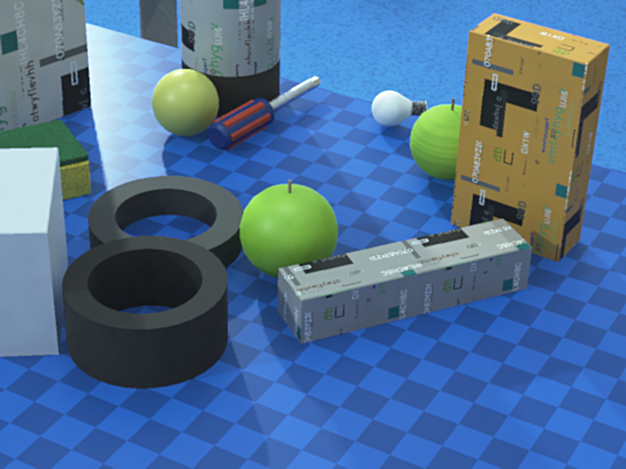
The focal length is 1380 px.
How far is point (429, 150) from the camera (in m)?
1.097
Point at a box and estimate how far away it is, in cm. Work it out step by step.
Position in the image: (528, 131)
Opposite edges: (510, 225), (541, 26)
Apparent size = sqrt((541 - 510)**2 + (225 - 26)**2) = 201 px
Actual size ~ 15.2 cm
Depth = focal length * actual size / apparent size = 1380 * 15.2 / 201 = 104.4 cm
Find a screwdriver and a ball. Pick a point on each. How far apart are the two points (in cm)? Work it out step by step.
Screwdriver: pixel (252, 117), depth ~ 116.7 cm
Ball: pixel (185, 103), depth ~ 114.2 cm
Difference in the image plane ~ 5.6 cm
Depth difference = 116.7 - 114.2 = 2.5 cm
Straight-line distance = sqrt(difference in the image plane**2 + depth difference**2) = sqrt(5.6**2 + 2.5**2) = 6.1 cm
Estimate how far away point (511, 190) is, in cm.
102.4
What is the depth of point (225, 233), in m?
1.008
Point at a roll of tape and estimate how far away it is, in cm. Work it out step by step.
Position in the image: (146, 337)
Opposite edges: (65, 312), (227, 312)
Apparent size = 227 - 65 = 162 px
Actual size ~ 10.6 cm
Depth = focal length * actual size / apparent size = 1380 * 10.6 / 162 = 90.3 cm
